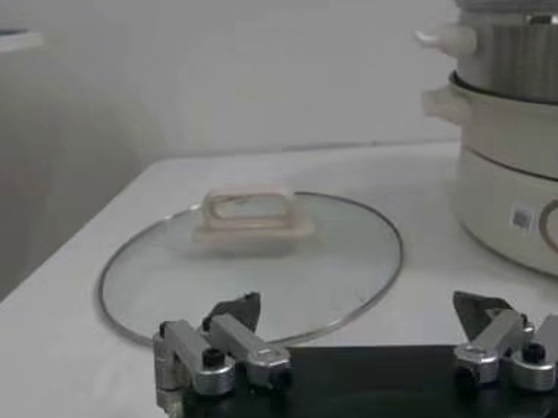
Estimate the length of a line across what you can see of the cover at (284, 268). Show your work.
Real size ~ 28.1 cm
Edge pixels: (104, 268), (400, 268)
Size in the image = 400 - 104 = 296 px
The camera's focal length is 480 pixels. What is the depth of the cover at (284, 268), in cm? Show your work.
Distance from the camera = focal length * real size / size in the image = 480 * 28.1 / 296 = 45.6 cm
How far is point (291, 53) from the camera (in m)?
0.735
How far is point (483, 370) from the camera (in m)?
0.150
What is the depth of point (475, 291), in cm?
39.5
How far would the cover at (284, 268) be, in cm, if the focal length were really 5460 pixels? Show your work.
Distance from the camera = focal length * real size / size in the image = 5460 * 28.1 / 296 = 518.3 cm
